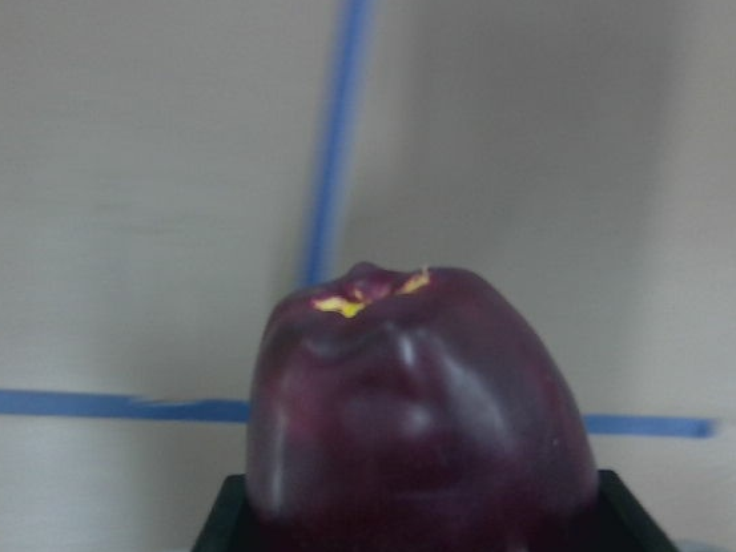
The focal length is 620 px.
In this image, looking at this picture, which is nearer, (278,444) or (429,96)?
(278,444)

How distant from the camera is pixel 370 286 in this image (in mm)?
172

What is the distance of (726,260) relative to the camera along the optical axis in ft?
0.948

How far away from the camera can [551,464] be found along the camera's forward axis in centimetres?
15.2

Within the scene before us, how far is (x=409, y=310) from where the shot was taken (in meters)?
0.162

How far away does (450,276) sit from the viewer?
199 mm

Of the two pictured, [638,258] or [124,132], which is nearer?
[124,132]

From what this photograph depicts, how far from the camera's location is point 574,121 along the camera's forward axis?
0.265 meters

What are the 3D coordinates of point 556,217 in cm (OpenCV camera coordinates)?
(8.3, -2.6, 27.1)

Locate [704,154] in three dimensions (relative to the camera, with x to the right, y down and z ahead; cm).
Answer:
(15.2, -5.5, 27.8)

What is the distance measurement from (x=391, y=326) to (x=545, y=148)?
14.5 centimetres

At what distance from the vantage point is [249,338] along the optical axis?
0.845 feet

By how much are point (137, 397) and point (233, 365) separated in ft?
0.133

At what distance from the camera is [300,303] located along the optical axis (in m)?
0.171

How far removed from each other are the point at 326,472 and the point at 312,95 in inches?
6.13

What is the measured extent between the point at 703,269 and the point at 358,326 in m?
0.205

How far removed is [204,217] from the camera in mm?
246

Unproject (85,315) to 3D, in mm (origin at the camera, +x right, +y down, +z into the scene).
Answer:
(-112, 16, 245)

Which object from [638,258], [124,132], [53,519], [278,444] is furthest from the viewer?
[638,258]

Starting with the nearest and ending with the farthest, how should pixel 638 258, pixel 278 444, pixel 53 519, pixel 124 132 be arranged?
pixel 278 444
pixel 124 132
pixel 53 519
pixel 638 258

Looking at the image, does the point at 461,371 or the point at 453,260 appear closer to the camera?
the point at 461,371

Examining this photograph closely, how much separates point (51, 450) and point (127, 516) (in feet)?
0.139

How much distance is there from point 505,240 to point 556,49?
0.082 metres
